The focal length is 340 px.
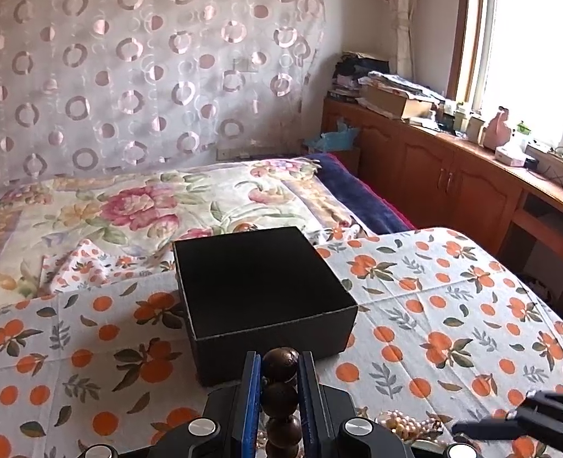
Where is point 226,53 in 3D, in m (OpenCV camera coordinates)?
(-0.327, -1.088, 1.857)

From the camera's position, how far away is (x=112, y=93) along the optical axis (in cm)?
168.4

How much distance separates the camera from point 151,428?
0.652 feet

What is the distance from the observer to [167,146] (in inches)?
78.63

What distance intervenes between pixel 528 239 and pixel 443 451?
1694 mm

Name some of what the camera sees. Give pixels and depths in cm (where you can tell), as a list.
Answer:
- box (264, 293): 33.1 cm
- brown wooden bead bracelet (284, 426)

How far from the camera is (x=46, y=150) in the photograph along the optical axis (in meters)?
1.635

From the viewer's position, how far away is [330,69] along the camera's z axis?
7.137 feet

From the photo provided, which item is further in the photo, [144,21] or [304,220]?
[144,21]

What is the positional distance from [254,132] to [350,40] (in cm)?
97.7

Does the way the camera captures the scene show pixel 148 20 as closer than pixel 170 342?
No

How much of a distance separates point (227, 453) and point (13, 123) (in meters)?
2.201

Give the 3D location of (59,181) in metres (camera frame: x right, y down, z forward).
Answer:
(-0.911, -0.231, 1.176)

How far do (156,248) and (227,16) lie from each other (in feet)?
5.233

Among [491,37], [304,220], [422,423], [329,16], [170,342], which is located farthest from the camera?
[329,16]

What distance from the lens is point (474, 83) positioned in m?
1.724

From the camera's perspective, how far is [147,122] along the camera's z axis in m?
1.870

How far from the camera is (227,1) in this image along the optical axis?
168.3cm
